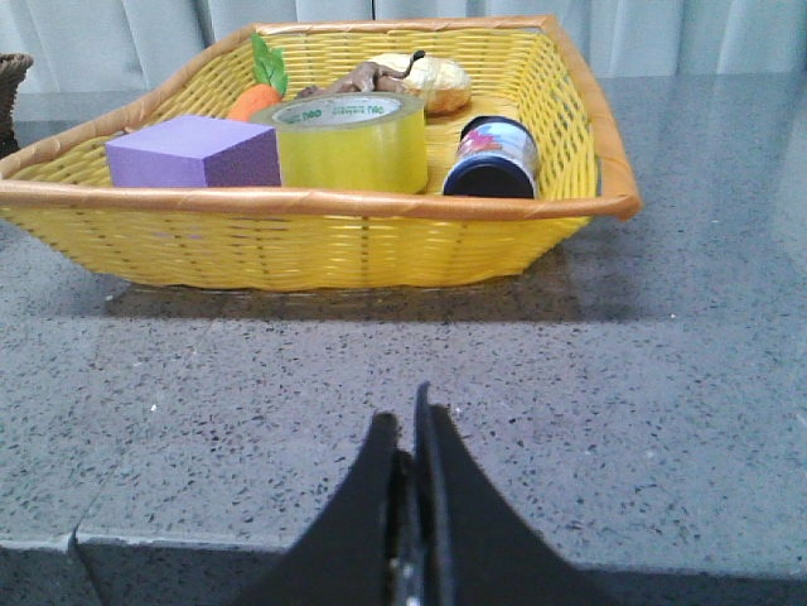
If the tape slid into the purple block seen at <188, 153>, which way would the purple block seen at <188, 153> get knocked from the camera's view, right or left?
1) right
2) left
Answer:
2
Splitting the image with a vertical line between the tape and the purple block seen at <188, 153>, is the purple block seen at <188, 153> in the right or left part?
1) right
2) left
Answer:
2
